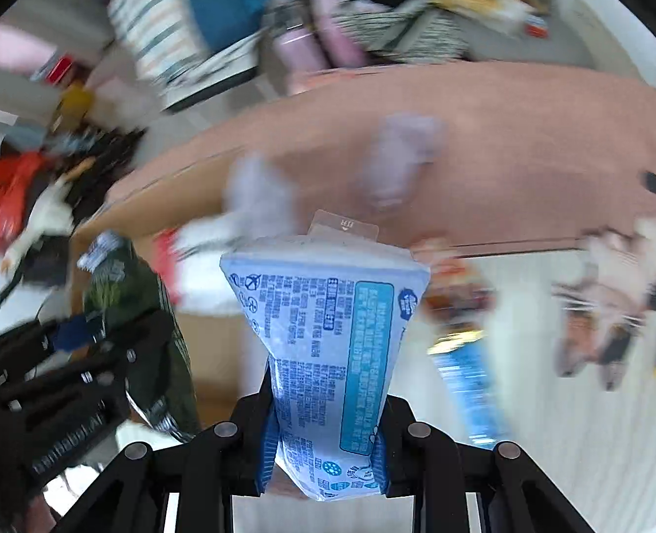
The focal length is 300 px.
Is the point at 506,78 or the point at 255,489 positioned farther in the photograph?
the point at 506,78

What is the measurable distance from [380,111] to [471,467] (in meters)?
0.335

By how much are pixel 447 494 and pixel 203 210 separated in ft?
1.169

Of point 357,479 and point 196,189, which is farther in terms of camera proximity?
point 196,189

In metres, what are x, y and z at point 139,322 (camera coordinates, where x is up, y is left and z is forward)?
(-0.030, 0.107, 0.146)

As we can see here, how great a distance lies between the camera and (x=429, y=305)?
245 millimetres

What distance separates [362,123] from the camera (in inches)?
12.27

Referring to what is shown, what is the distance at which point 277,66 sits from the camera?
923mm

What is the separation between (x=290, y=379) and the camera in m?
0.085

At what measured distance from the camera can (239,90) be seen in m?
1.326

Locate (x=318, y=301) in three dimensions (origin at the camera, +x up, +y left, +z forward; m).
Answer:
(-0.009, 0.003, 0.081)

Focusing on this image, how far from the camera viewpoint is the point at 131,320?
0.473 ft

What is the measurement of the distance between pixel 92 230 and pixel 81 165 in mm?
1475

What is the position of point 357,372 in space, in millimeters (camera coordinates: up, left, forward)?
(-29, -8, 81)

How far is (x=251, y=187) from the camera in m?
0.226

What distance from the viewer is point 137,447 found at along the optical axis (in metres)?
0.061

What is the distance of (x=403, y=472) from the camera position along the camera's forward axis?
0.063 metres

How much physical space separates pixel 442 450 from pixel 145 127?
2.199m

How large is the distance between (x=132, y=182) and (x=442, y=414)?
57.9 cm

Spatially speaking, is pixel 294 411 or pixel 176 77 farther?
pixel 176 77

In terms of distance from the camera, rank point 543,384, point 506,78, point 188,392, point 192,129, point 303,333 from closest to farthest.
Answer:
point 303,333
point 188,392
point 543,384
point 506,78
point 192,129

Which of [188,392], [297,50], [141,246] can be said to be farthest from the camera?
[297,50]

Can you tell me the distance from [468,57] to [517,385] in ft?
2.633
